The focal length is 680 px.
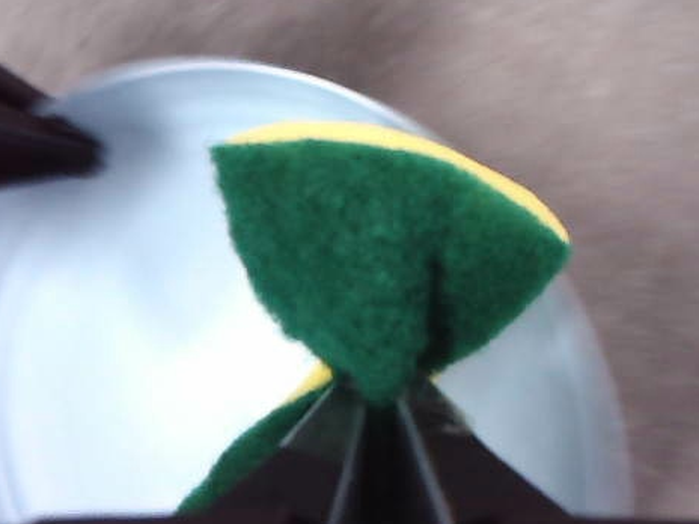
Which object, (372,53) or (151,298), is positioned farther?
(372,53)

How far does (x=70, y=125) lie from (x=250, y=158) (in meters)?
0.114

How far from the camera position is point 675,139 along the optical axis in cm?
27.7

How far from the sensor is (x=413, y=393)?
0.117 metres

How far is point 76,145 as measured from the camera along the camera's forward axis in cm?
21.6

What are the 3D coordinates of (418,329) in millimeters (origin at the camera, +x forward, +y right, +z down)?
(120, 12, 12)

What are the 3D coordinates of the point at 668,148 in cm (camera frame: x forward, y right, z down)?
(27.6, 13.2, -4.7)

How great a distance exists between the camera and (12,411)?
23.3 cm

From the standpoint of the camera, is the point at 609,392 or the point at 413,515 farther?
the point at 609,392

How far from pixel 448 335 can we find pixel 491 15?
22.7 cm

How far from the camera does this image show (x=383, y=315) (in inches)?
4.66

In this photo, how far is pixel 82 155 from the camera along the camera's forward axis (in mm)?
218

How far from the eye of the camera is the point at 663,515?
9.30 inches

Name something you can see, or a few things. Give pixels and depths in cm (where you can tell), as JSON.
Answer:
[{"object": "cloth", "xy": [386, 249], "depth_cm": 12.0}, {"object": "plate", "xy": [82, 347]}]

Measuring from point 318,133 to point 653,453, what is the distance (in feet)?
0.603

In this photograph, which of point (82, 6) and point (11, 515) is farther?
point (82, 6)

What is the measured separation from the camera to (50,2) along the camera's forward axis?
0.378 m
